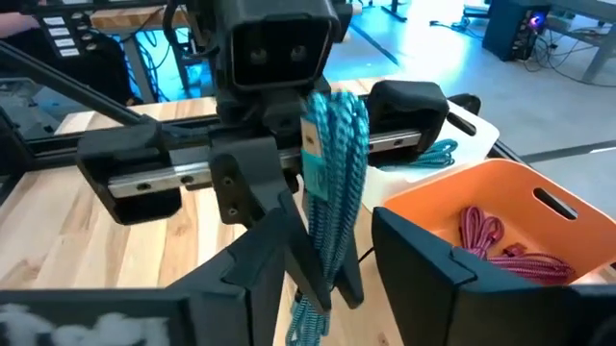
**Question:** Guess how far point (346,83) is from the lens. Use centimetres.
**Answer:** 71.2

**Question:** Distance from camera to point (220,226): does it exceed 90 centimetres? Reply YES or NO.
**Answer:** NO.

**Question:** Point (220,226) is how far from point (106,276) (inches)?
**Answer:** 5.3

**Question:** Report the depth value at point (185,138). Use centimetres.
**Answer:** 51.5

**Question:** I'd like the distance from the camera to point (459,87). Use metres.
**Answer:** 2.631

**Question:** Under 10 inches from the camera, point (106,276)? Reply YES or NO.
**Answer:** NO.

